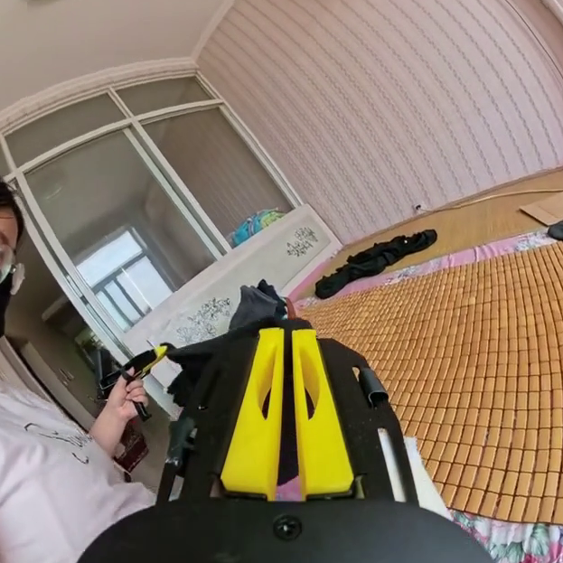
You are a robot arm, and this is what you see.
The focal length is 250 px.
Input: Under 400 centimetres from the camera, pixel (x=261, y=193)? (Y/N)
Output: Y
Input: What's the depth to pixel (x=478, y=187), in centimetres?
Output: It's roughly 141 centimetres from the lens.
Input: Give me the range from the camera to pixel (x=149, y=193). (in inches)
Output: It's about 65 inches away.
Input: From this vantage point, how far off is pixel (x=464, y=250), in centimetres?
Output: That's 94 centimetres.
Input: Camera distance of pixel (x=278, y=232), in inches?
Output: It's about 77 inches away.
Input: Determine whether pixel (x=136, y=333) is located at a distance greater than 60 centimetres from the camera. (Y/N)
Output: Y
